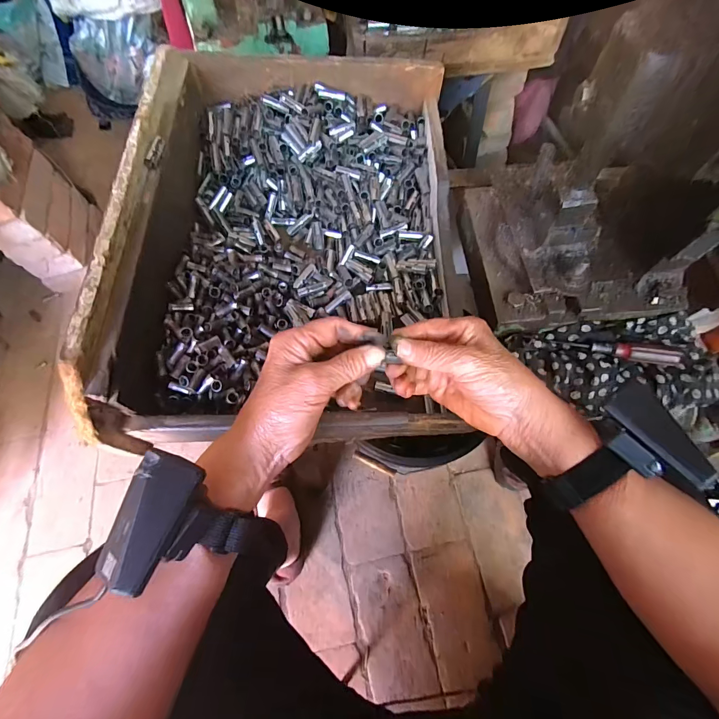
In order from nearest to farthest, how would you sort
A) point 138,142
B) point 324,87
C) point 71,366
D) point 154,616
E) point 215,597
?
point 154,616 → point 215,597 → point 71,366 → point 138,142 → point 324,87

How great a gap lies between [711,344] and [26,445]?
4.537 feet

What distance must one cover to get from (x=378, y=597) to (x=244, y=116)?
0.797m

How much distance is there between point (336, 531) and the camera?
70.2 cm

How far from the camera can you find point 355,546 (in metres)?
0.694

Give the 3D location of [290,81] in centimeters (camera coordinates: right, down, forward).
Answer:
(-9.4, -37.6, 49.6)

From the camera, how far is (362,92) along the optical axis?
20.09 inches

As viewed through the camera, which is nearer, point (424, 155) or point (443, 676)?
point (424, 155)

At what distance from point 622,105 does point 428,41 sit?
15.89 inches

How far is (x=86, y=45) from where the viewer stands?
1017mm

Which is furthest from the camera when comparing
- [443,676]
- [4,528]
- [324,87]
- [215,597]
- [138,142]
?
[4,528]

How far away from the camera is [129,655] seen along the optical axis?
0.651ft

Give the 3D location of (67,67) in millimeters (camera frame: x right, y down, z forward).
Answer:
(-982, -982, 1231)

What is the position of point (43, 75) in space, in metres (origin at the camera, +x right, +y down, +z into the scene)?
(-1.075, -0.965, 1.246)

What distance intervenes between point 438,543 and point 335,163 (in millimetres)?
666

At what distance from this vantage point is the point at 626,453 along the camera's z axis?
9.33 inches

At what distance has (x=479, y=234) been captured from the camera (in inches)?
18.17

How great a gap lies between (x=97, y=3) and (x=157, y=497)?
132.4 cm

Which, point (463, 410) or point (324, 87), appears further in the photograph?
point (324, 87)

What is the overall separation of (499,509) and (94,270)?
72.8 cm

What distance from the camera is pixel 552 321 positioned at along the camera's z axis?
0.411 metres

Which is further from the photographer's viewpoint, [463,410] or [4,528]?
[4,528]

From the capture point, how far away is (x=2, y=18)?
1.096 meters
